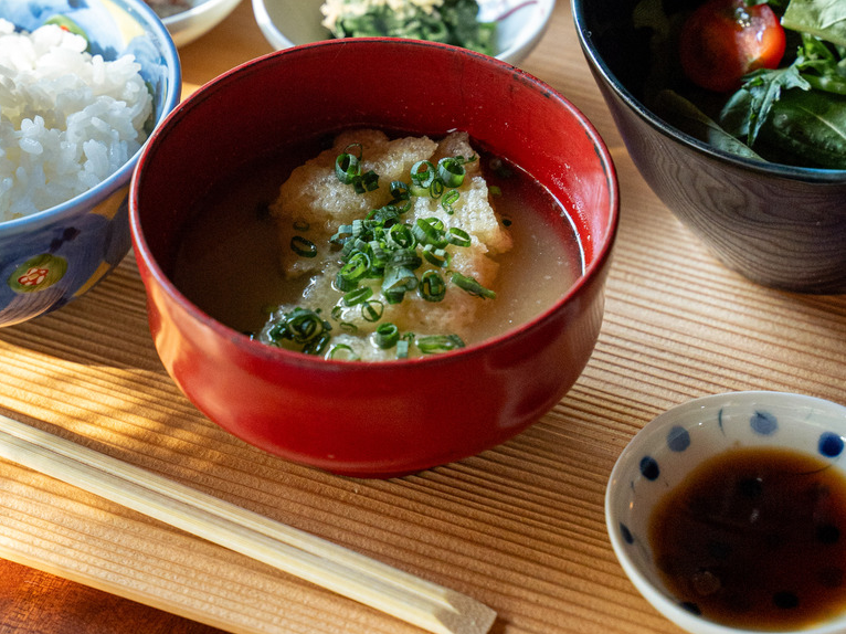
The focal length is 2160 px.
Operator: From this vantage point, how far off is the red lacquer soup bowl at pixel x=372, y=393? Measure in metres. No need to be exact.
Robot: 0.51
Operator: How far off is the surface at x=828, y=556 from whoever took this picture? Measure in metres. No need to be exact.
Robot: 0.52
Operator: Quick check: how far is the surface at x=487, y=262 from the red lacquer soup bowl at pixel x=372, y=393? Measure in metres. No need to be exact.
Robot: 0.06
Operator: Tell me the distance from the camera to the surface at x=69, y=21. Measure in metres. No need to be exact.
Robot: 0.62
Operator: Find the distance between the surface at x=487, y=262 and the camera. Measure in metres. No need to be exact.
Robot: 0.55
Operator: Judge whether the surface at x=527, y=191 lies more than 1.1 meters away from the camera. True or false?
Robot: False
